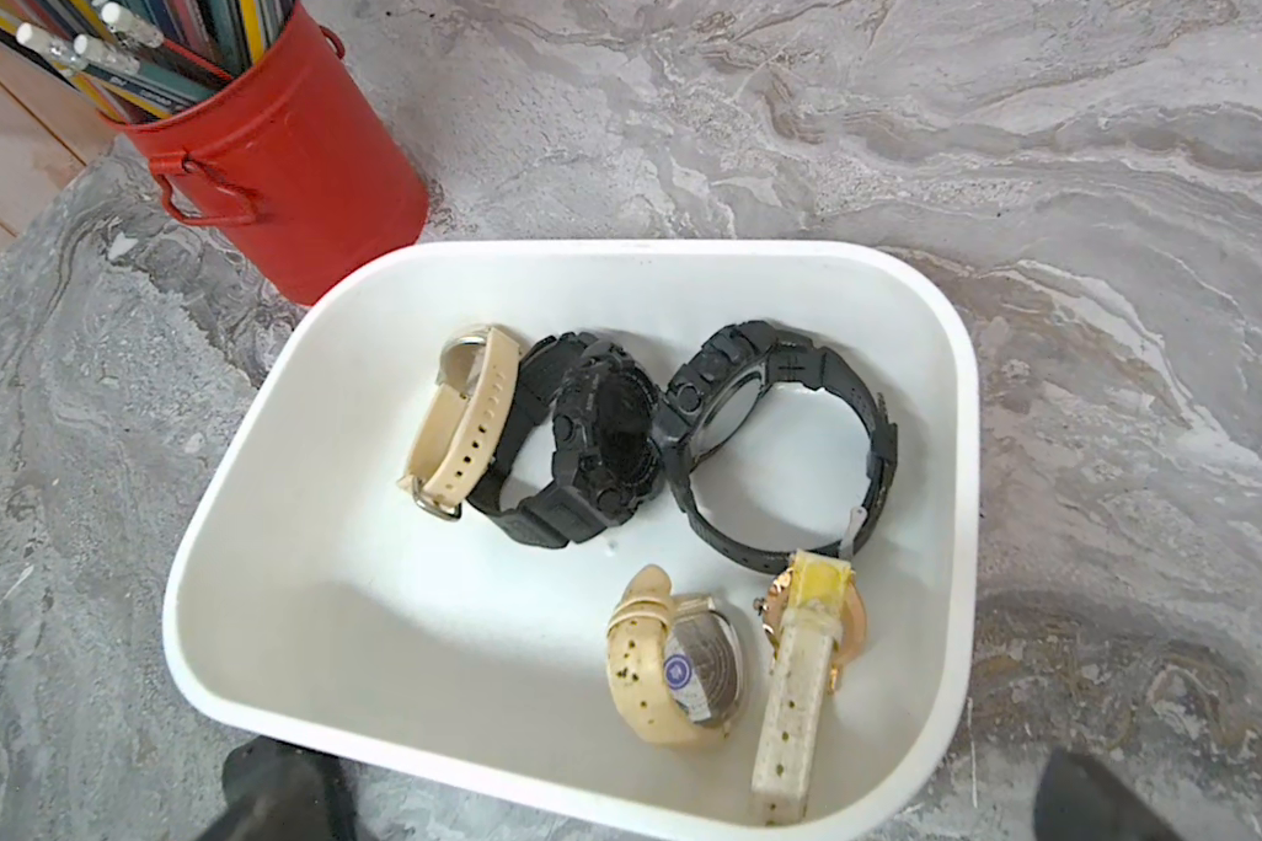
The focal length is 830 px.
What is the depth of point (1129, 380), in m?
0.29
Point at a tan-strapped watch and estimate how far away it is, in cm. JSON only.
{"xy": [455, 445], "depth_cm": 29.4}
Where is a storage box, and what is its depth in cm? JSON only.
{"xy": [381, 635], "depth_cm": 30.3}
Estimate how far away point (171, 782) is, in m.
0.30
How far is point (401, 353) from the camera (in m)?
0.33
